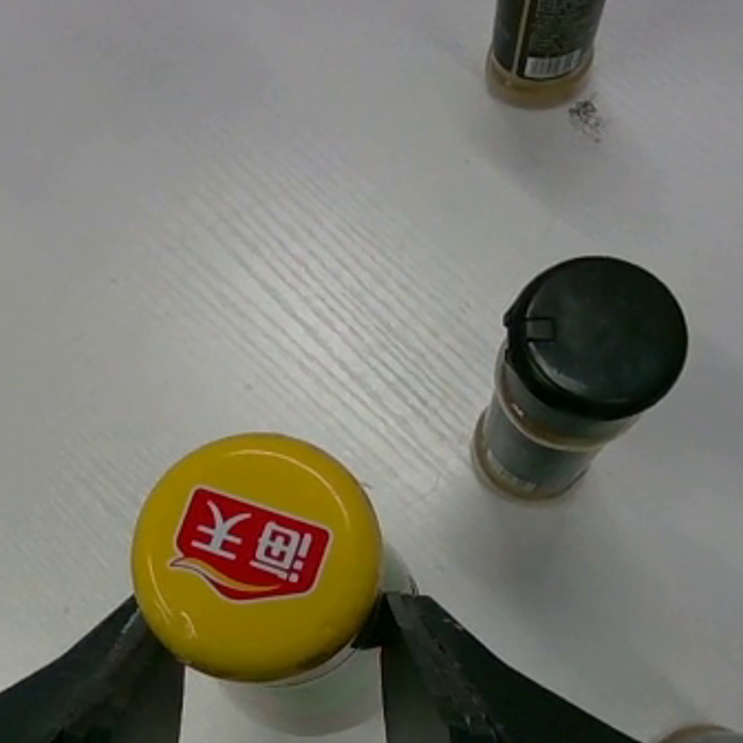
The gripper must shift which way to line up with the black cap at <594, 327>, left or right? right
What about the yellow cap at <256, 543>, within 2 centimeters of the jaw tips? No.
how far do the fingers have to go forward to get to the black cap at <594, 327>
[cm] 7.7
